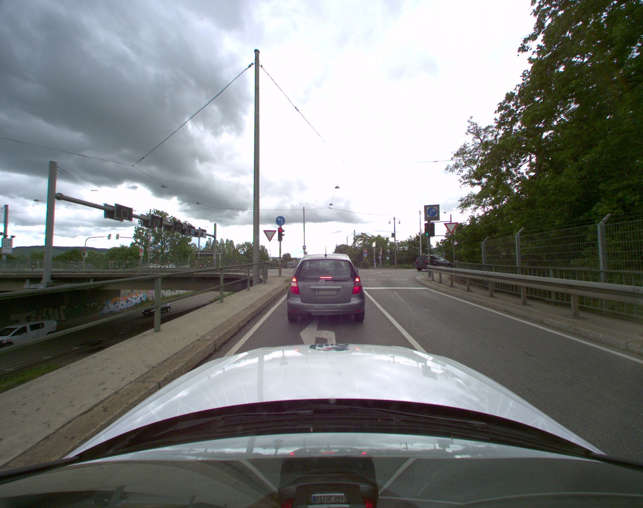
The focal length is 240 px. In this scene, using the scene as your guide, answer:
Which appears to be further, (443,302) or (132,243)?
(132,243)

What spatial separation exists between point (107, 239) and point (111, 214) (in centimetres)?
3126

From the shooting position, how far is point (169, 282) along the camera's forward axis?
60.0ft

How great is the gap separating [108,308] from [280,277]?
38.7m

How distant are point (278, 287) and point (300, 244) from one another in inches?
1325

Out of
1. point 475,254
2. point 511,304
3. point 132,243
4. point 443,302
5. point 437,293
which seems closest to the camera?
point 511,304

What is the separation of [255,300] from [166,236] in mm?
79935

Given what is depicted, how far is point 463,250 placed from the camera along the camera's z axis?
16642 mm

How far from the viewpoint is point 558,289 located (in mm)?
5475

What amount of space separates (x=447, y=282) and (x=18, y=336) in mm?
36068

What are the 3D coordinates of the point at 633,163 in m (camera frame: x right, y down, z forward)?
(9.02, -2.57, 7.05)

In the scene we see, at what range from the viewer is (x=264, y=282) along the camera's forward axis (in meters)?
11.8

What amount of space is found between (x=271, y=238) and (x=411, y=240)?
40.9 m

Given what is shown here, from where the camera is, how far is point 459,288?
9.86 metres

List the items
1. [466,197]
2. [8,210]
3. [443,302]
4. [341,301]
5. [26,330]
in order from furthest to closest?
[8,210] > [26,330] > [466,197] > [443,302] > [341,301]

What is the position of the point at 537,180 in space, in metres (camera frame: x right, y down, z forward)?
(9.15, -3.08, 10.40)

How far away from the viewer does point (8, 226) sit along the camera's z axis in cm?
3898

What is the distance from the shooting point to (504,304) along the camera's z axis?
6.50 metres

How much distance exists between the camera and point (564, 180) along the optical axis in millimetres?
8166

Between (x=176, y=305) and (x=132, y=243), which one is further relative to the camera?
(x=132, y=243)

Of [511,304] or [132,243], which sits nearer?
[511,304]

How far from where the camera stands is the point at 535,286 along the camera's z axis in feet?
19.9

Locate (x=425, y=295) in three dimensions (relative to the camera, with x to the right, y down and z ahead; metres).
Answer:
(3.65, 1.56, 8.84)
